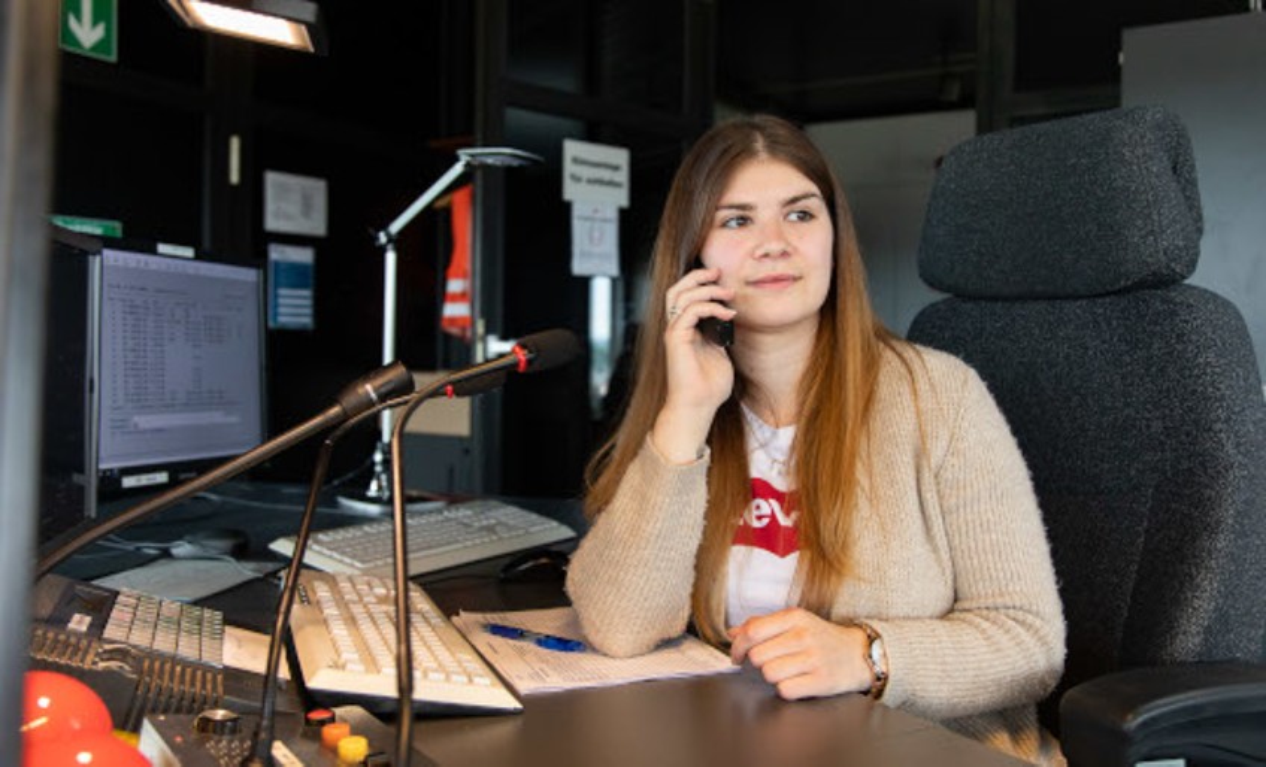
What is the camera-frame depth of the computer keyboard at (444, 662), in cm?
93.2
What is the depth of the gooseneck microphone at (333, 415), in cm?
83.5
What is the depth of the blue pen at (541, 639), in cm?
114.3
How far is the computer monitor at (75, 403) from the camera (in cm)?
139.0
